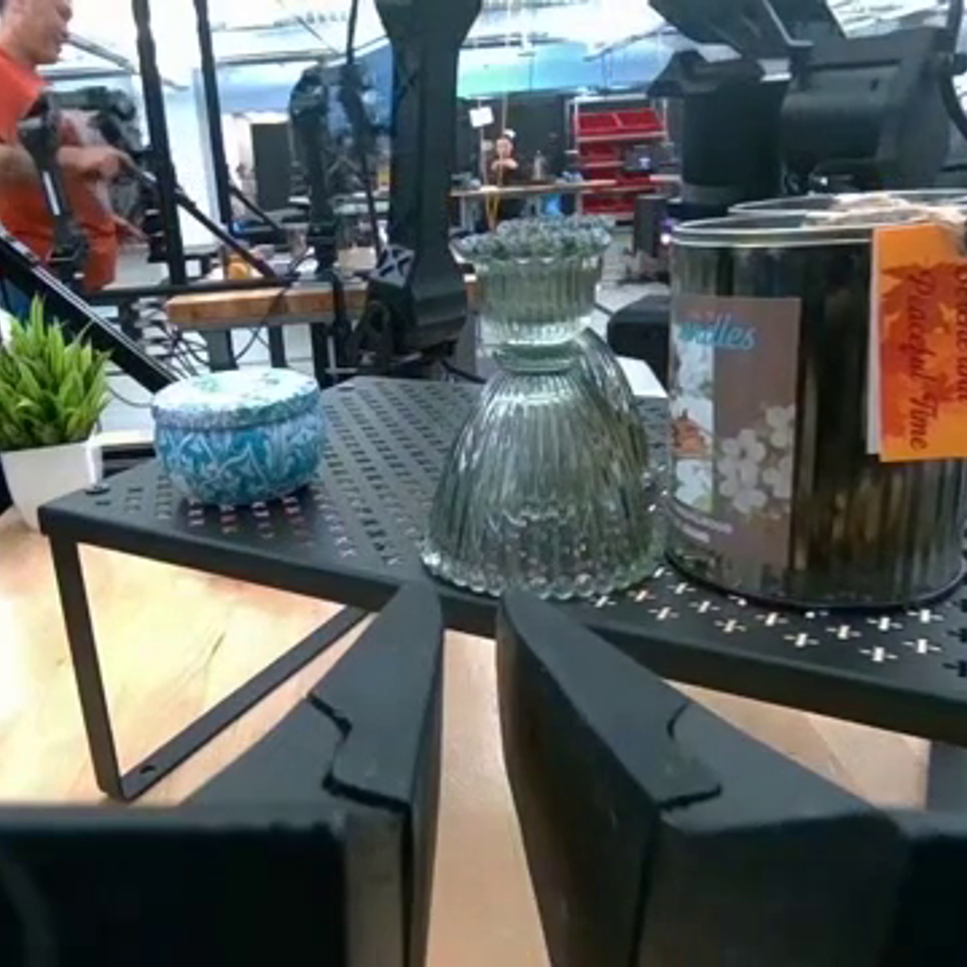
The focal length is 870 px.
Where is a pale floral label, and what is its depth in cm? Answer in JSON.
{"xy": [734, 334], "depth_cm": 20.2}
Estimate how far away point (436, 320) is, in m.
0.707
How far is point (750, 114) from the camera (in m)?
0.477
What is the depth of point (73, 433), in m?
0.658
